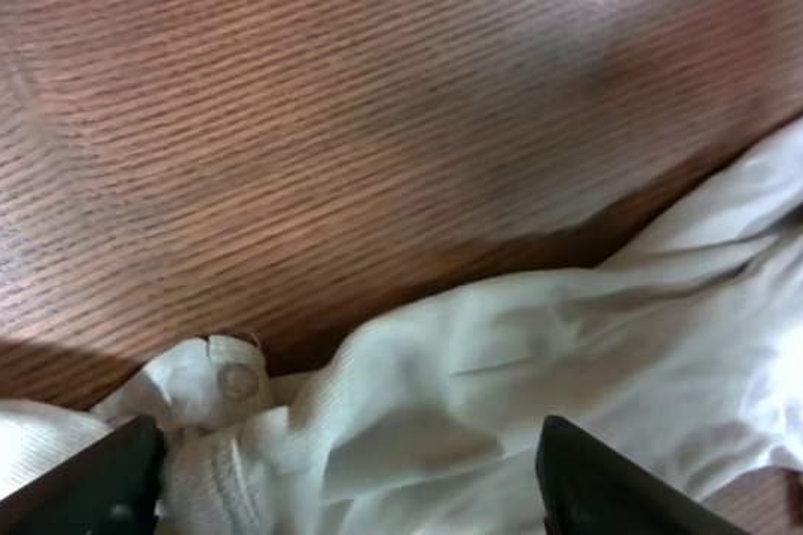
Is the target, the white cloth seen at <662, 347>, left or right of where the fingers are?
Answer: Right
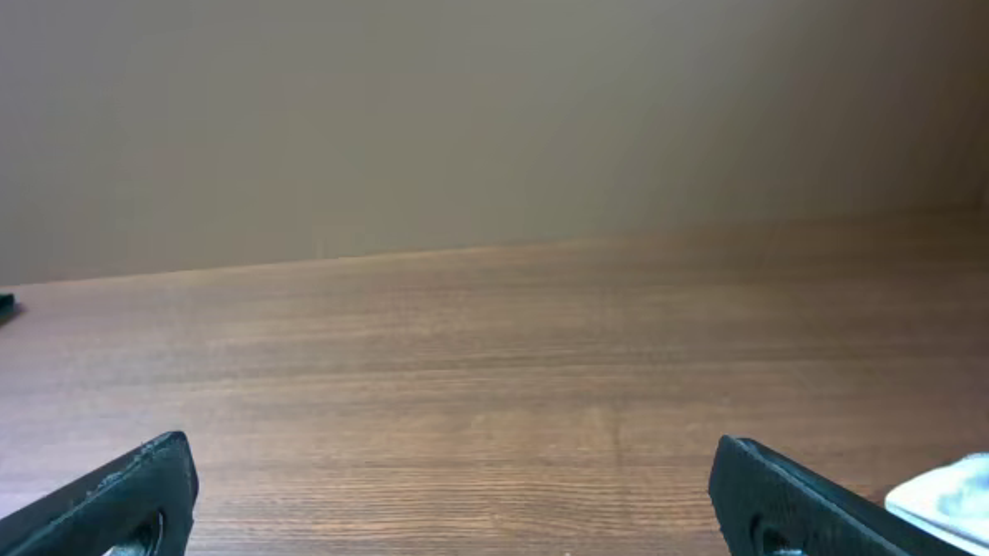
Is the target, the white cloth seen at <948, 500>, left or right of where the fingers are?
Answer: Right
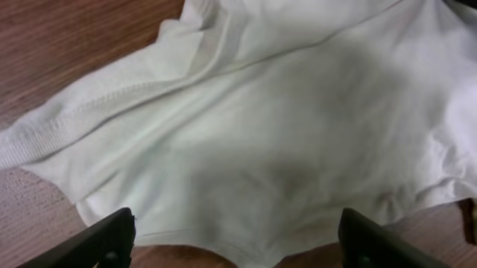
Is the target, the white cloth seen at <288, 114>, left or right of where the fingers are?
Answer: Right
